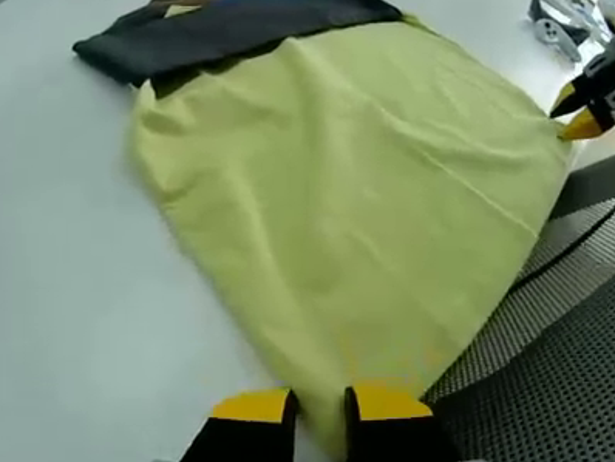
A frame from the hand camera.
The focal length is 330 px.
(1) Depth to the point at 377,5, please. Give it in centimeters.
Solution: 31.8
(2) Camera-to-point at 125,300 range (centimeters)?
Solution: 12.8
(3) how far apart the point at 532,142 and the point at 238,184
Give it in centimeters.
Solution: 25.0
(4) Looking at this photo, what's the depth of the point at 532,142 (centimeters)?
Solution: 23.4
